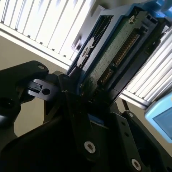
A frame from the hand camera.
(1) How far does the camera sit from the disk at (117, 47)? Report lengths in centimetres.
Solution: 10.6 cm.
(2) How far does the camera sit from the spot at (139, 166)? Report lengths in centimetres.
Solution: 7.0 cm.
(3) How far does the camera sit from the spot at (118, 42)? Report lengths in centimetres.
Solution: 10.7 cm.
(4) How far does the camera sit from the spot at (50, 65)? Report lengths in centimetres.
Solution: 134.0 cm.
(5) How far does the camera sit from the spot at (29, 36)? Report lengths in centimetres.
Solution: 42.5 cm.
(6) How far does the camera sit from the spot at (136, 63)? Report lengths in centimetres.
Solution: 10.1 cm.
